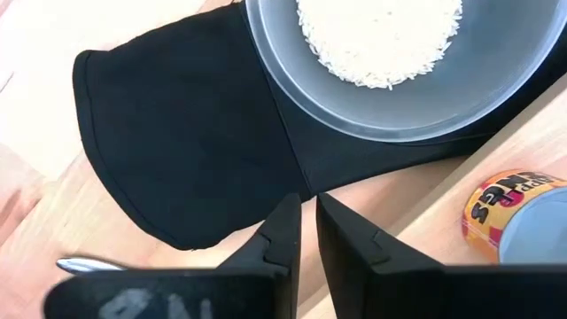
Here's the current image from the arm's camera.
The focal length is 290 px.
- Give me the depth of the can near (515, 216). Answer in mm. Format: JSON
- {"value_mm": 146}
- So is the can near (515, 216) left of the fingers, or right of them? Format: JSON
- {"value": "right"}
